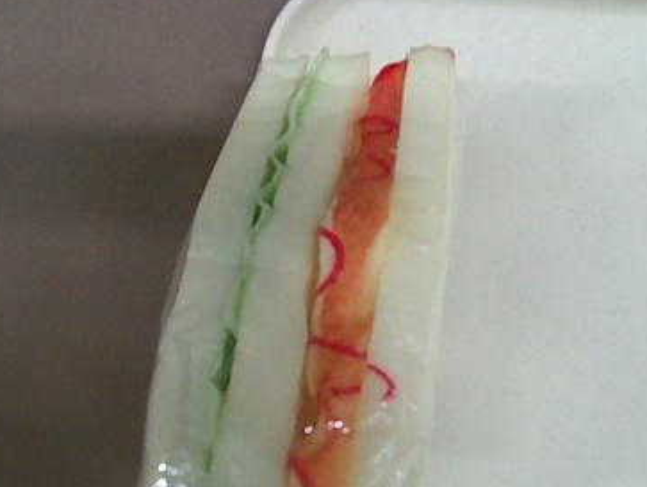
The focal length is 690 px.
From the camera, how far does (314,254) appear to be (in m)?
0.139

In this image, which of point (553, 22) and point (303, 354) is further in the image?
point (553, 22)

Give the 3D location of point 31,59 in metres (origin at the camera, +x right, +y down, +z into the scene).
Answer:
(-0.093, -0.058, 0.231)

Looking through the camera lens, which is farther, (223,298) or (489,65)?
(489,65)

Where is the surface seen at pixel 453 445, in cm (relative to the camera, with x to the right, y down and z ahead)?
(4.7, 7.3, 24.4)

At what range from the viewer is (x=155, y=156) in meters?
0.234

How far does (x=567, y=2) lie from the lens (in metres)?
0.208

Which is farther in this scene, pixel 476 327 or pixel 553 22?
pixel 476 327

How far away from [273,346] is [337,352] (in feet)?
0.039

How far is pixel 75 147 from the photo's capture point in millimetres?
236

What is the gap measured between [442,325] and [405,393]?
10.8 cm

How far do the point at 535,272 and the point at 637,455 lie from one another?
0.080 metres

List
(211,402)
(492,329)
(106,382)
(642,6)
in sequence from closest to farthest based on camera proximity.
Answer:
(211,402), (642,6), (492,329), (106,382)

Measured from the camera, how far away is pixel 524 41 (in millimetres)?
211

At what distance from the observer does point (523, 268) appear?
22.7cm

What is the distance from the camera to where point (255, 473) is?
0.114 metres

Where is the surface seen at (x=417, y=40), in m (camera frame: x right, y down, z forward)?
(0.029, -0.063, 0.214)

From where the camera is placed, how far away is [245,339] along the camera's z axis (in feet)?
0.429

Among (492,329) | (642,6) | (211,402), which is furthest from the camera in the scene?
(492,329)

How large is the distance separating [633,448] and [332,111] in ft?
0.551

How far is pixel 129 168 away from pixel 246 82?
0.161ft

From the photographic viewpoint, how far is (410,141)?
15.9cm

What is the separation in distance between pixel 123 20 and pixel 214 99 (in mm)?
36
